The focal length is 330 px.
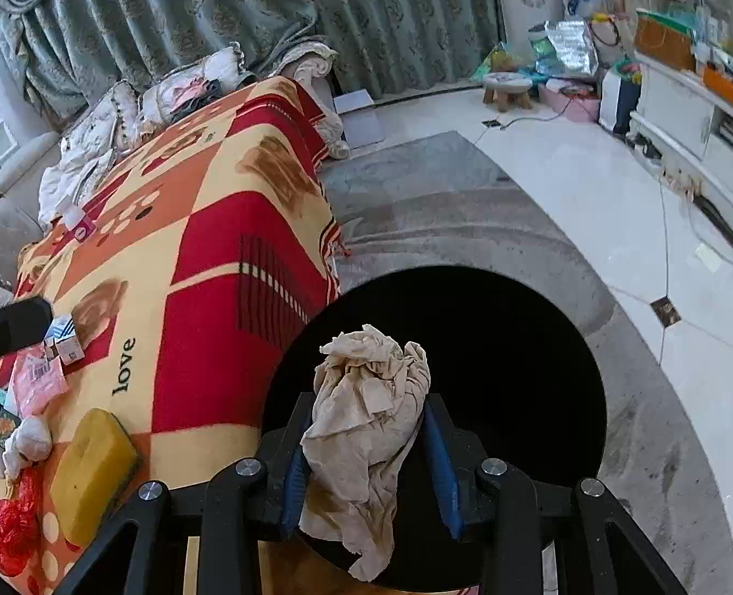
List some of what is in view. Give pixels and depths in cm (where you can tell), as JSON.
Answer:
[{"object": "table", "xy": [231, 237], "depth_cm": 29.4}, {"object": "sponge", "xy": [90, 470]}, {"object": "crumpled paper", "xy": [366, 444], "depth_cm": 9.4}, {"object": "bin", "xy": [496, 368]}]

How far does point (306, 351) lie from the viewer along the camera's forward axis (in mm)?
217

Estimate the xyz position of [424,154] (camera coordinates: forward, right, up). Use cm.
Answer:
(123.0, 22.9, 56.7)

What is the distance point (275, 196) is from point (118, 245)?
0.815 ft

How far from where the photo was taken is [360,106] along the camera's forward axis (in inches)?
50.29

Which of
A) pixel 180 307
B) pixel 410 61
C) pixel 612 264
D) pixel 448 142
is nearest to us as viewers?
pixel 180 307

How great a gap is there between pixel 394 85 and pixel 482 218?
1.39m

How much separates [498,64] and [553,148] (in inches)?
30.21

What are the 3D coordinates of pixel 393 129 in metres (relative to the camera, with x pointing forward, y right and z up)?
(1.457, 0.130, 0.806)

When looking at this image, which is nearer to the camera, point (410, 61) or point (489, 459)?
point (489, 459)

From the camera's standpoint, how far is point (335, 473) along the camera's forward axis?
88mm

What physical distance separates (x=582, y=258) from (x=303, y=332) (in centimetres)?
82.9

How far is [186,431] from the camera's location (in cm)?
17.6

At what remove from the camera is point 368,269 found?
904 mm

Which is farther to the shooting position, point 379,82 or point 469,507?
point 379,82

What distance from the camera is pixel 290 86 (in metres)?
0.82

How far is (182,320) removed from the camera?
0.24 metres

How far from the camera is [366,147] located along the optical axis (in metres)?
1.38
